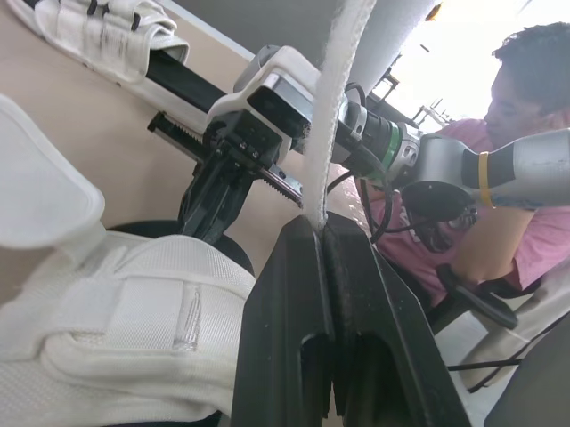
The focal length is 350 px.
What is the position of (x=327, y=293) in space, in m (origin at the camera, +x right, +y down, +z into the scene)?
(0.007, 0.015, 0.064)

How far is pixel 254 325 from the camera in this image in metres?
0.061

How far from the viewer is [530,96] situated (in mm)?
703

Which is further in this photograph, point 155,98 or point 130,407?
point 155,98

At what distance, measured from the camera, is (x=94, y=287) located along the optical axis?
141 millimetres

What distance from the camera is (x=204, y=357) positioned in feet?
0.419

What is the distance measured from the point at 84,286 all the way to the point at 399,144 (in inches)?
11.25

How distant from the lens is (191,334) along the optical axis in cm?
13.2

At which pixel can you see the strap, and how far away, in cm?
(334, 90), 7.2 cm

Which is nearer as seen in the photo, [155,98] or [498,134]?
[155,98]

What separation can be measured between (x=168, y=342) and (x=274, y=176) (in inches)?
5.30

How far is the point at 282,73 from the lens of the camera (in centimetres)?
19.3

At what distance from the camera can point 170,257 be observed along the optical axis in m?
0.163

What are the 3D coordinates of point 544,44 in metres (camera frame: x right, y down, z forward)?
(0.499, -0.322, 0.676)

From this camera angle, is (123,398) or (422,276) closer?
(123,398)

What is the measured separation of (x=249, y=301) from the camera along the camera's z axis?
6.6cm

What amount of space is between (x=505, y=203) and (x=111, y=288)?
0.335 m

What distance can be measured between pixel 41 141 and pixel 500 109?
862mm
